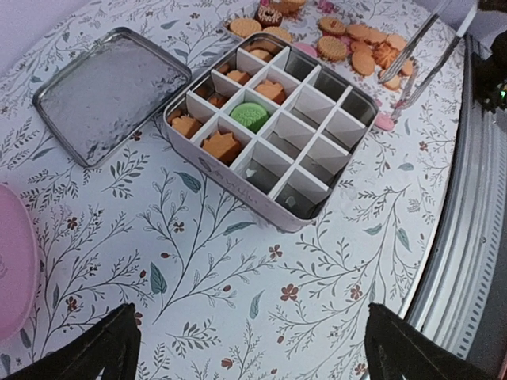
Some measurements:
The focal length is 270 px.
Would shifting the gripper slightly rightward, as seen by the camera, bring it nearer to the lid at pixel x=119, y=83?
no

If a tool sweeps the lid at pixel x=119, y=83 leftward in the camera image, does the lid at pixel x=119, y=83 get closer to the green cookie at pixel x=250, y=115?
no

